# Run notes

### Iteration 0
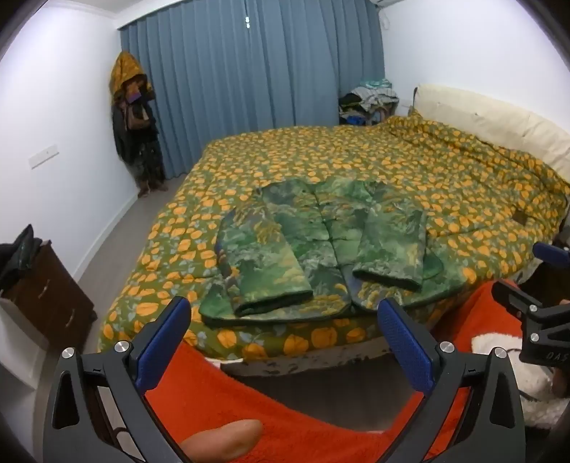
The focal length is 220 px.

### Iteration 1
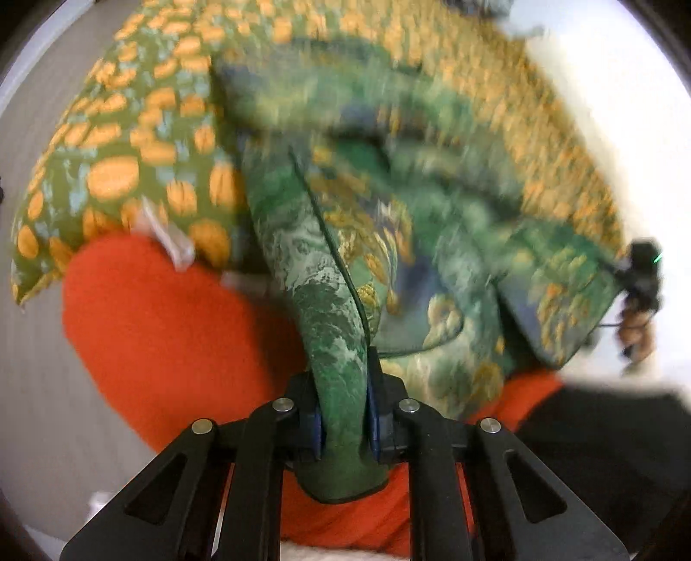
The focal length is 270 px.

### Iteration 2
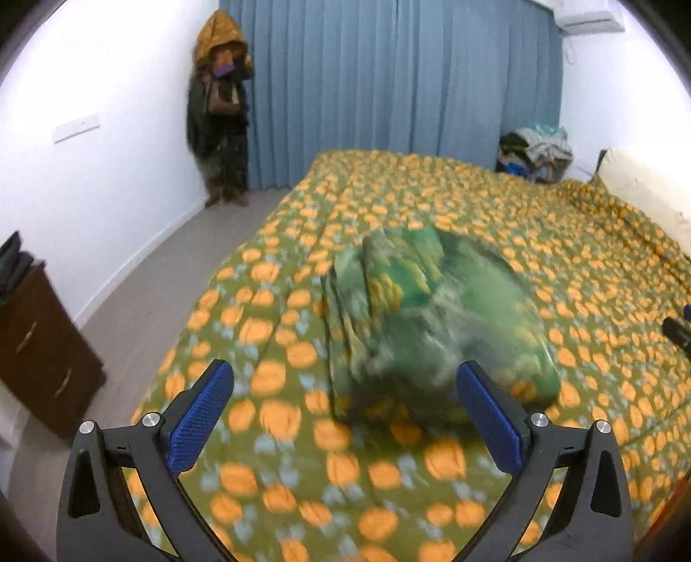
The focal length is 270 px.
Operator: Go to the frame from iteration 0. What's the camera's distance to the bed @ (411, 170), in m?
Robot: 0.996 meters.
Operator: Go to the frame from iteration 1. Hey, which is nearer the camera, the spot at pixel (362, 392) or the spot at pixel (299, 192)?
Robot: The spot at pixel (362, 392).
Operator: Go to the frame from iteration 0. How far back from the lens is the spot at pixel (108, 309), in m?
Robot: 1.020 meters.
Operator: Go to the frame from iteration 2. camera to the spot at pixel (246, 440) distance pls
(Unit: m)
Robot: 0.220 meters.
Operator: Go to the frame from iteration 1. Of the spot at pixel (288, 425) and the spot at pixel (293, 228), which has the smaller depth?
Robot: The spot at pixel (288, 425).
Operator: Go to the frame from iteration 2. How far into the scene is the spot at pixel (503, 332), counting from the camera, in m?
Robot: 0.191 meters.
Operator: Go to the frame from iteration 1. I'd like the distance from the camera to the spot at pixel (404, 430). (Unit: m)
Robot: 0.066 meters.
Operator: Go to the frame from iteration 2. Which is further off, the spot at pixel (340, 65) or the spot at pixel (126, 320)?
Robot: The spot at pixel (340, 65).
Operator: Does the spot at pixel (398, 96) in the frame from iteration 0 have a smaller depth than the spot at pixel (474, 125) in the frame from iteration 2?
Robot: No.
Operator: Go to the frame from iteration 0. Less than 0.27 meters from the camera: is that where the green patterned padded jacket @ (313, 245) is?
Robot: No.
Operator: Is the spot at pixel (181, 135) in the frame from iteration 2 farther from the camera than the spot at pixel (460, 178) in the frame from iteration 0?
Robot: Yes.
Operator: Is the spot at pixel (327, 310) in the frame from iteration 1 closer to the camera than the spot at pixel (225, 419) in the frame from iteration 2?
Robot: Yes.
